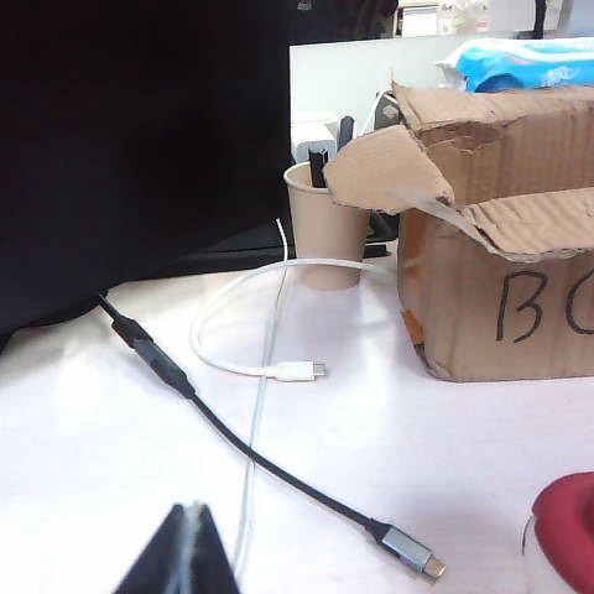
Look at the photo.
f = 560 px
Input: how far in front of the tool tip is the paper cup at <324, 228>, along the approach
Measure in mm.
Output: 356 mm in the pointing direction.
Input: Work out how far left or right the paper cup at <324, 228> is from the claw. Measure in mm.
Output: Estimate: 67 mm to the right.
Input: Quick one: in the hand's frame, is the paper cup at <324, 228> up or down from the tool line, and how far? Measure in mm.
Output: Move the gripper 89 mm down.
